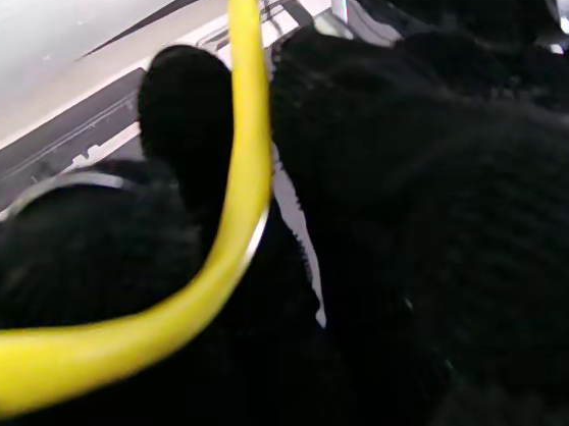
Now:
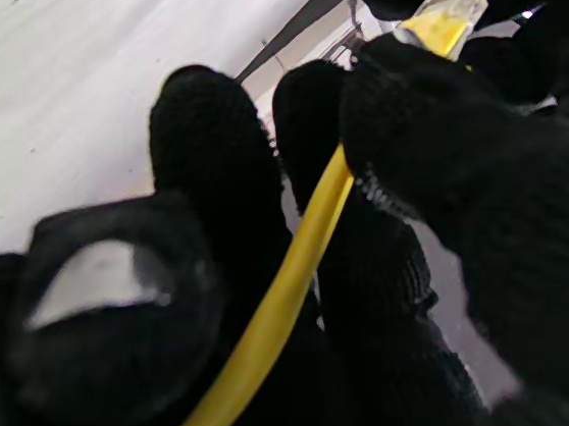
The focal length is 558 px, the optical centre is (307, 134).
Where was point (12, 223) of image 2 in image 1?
out of view
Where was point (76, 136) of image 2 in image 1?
out of view
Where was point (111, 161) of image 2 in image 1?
out of view
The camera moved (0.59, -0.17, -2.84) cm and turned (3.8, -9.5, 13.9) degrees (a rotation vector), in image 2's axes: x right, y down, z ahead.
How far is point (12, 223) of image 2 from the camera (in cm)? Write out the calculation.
Match in image 1: out of view, so can't triangulate
Depth: about 35.1 cm
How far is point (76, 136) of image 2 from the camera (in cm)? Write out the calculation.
Match in image 1: out of view, so can't triangulate
Depth: about 35.6 cm
